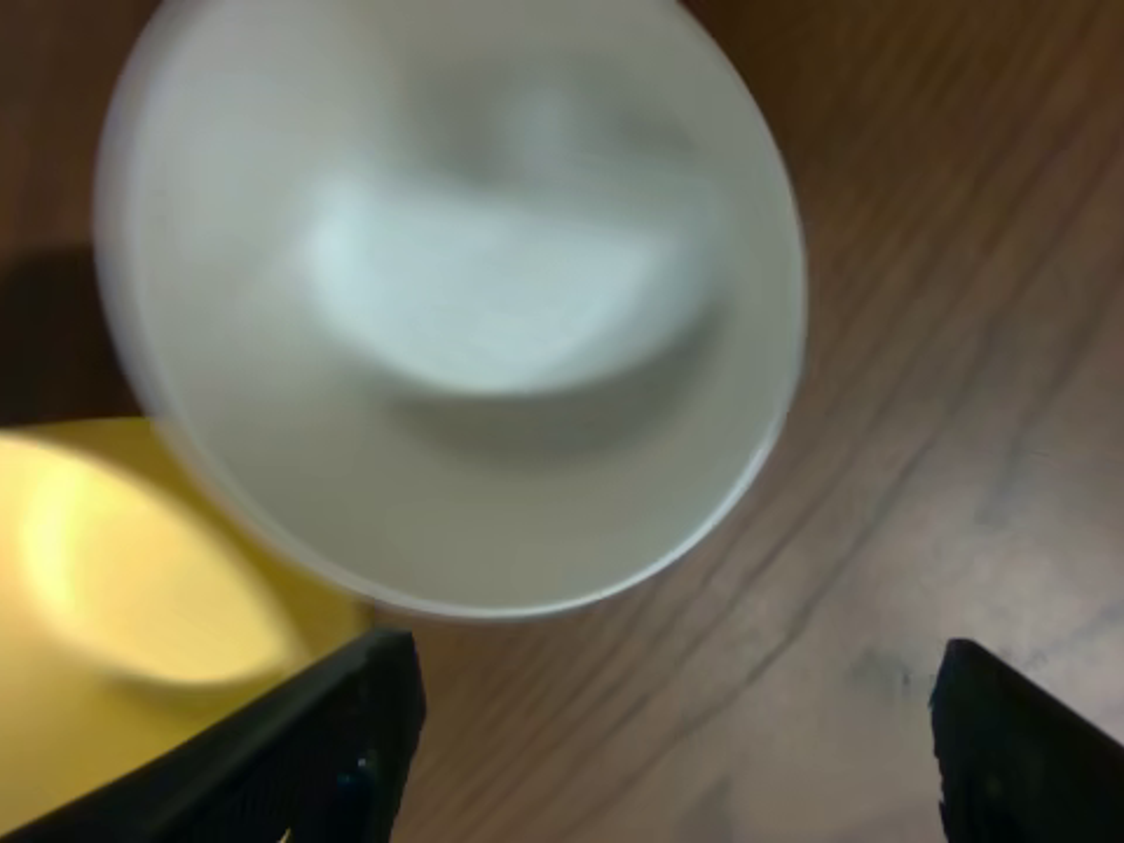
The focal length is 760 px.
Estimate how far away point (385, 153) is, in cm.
16.4
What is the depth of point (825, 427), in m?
0.17
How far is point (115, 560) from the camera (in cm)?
20.1
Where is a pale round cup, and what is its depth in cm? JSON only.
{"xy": [469, 504], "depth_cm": 17.6}
